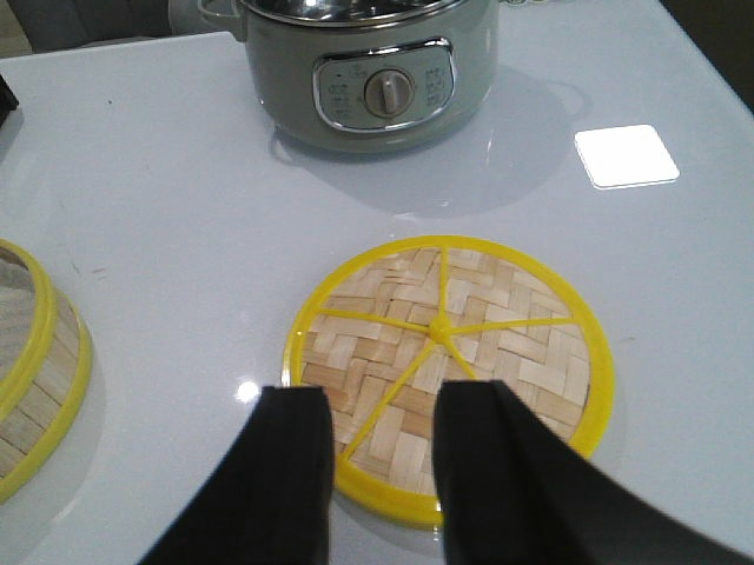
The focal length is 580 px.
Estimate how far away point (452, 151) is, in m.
0.560
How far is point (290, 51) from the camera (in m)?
0.477
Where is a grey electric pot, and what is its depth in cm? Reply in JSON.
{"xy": [357, 75], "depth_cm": 47.1}
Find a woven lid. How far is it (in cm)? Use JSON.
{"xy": [420, 312], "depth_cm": 40.1}
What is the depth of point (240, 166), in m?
0.572
